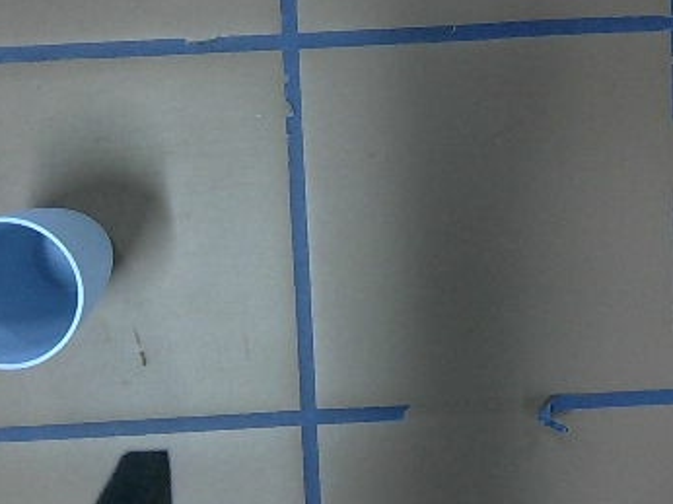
* **left/right shift for the cup at column 16, row 281 (meters; use signs: + is right):** -0.226
* **forward gap from the jaw tips along the tool axis to the cup at column 16, row 281 (meters):** 0.380
